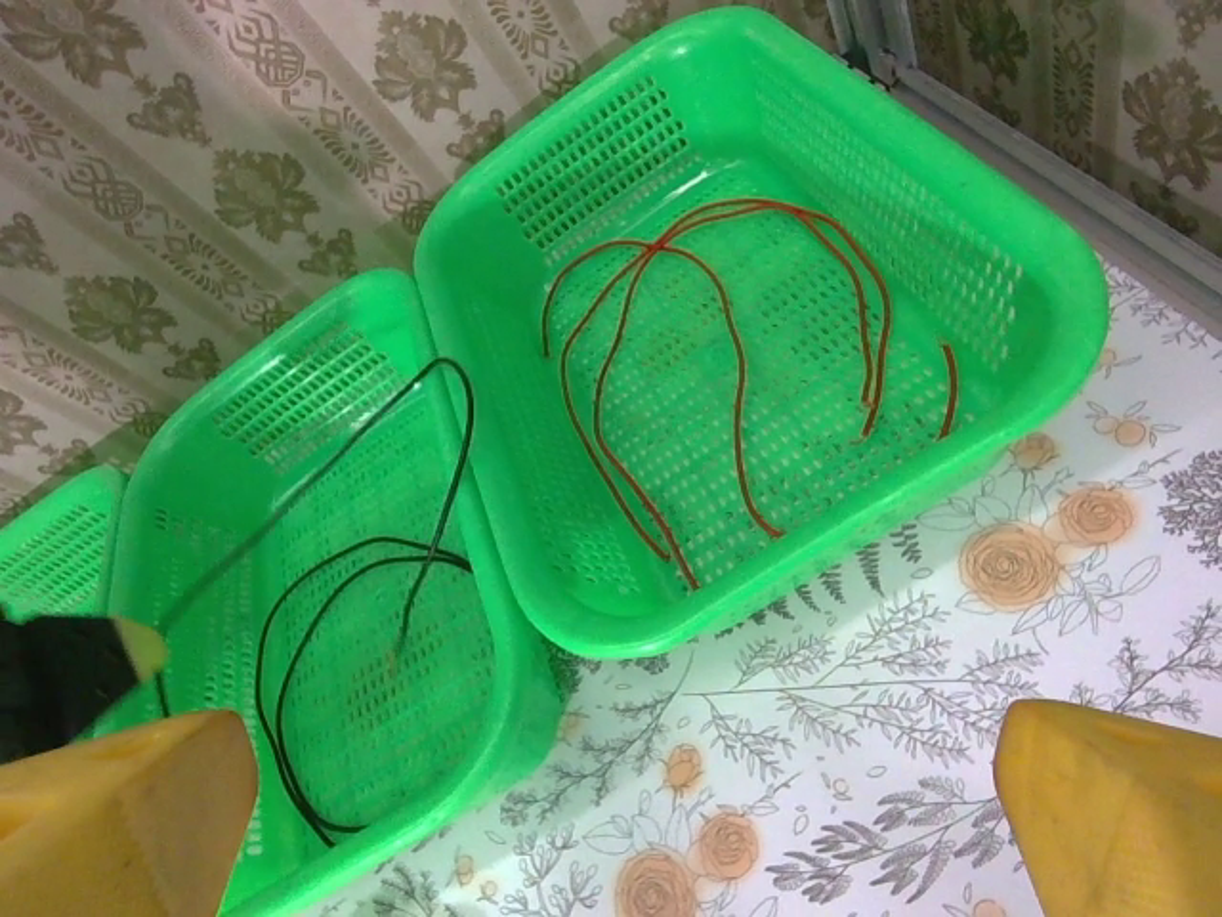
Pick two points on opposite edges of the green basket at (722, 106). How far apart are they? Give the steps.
Real size ≈ 26.5 cm
Edge pixels: (474, 468), (973, 156)
Apparent size = sqrt((973 - 474)^2 + (468 - 156)^2) = 589 px
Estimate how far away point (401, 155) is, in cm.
52.3
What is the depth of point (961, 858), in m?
0.286
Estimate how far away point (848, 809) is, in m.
0.312
